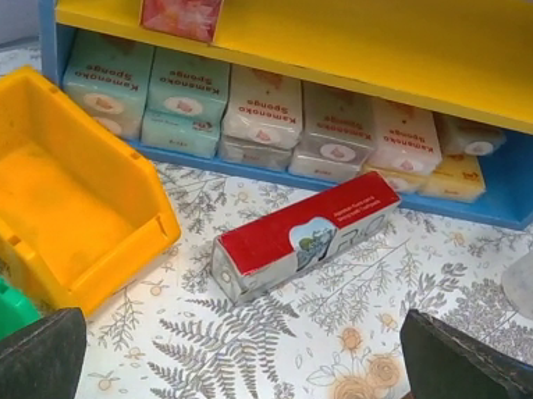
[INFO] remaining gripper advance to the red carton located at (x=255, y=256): 20.0 cm.
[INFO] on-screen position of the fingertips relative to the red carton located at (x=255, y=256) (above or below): Below.
